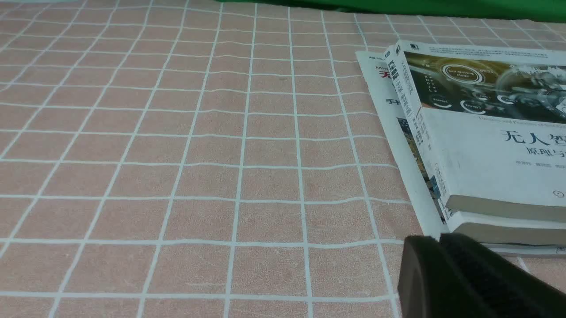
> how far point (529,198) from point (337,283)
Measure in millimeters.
143 mm
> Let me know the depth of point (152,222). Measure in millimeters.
300 mm
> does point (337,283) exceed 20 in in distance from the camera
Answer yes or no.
no
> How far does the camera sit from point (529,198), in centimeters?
27.2 cm
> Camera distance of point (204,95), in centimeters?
43.9 cm
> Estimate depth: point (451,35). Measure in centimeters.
59.4 cm
